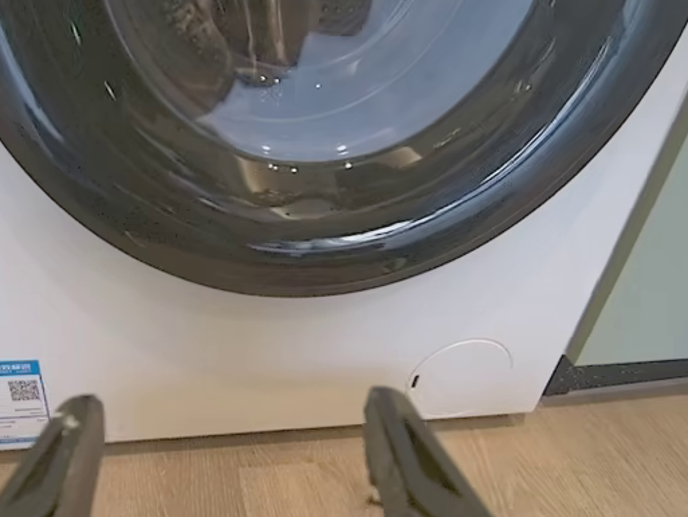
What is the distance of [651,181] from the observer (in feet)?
2.092

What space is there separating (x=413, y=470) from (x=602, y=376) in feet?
2.572

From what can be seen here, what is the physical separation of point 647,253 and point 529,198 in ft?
0.729

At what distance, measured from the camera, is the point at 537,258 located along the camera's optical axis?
2.071ft

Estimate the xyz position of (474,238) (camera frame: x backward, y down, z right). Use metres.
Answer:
(-0.545, -0.015, 0.102)

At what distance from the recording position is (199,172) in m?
0.483

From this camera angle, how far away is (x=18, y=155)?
41.9 cm

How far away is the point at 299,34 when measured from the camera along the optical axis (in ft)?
1.583

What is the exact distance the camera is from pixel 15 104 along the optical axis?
0.404 meters

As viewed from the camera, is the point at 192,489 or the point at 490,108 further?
the point at 192,489

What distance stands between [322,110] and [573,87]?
0.178 m

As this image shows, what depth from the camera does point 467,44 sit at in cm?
50.3

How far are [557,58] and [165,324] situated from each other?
0.366 meters

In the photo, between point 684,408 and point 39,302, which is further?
point 684,408

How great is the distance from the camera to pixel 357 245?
527 millimetres

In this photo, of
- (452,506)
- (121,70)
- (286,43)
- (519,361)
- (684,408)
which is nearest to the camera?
(452,506)

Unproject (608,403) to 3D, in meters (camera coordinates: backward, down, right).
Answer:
(-0.854, 0.183, 0.328)

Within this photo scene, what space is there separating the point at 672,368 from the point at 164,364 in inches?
23.61

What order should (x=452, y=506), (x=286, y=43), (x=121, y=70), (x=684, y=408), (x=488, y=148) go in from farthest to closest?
(x=684, y=408), (x=488, y=148), (x=286, y=43), (x=121, y=70), (x=452, y=506)

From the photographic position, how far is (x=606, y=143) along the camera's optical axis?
1.721ft

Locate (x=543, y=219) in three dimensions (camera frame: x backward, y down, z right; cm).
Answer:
(-60.7, -3.2, 17.2)

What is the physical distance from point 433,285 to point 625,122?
0.200 m
